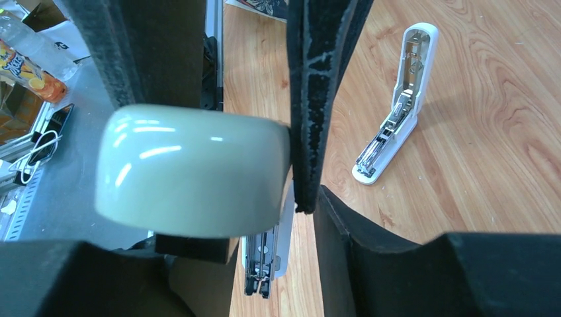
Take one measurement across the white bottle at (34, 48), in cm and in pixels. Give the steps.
Actual span ≈ 6.8 cm
Edges: (28, 57), (43, 36)
Span in pixels = √((43 - 28)² + (57 - 36)²) = 26 px
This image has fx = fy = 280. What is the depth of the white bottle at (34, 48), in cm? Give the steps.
Depth = focal length · actual span / span in pixels = 280 · 6.8 / 26 = 73.2 cm
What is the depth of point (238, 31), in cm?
58.2
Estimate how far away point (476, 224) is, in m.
0.272
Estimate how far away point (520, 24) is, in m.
0.344
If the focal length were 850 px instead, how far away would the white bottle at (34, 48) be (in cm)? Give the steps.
Depth = focal length · actual span / span in pixels = 850 · 6.8 / 26 = 222.3 cm
